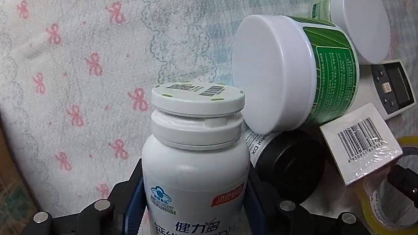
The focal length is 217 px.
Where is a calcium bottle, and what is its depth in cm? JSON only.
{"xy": [195, 186], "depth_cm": 7.9}
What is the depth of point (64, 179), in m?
0.15
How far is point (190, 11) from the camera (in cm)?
13.7
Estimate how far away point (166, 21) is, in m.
0.14
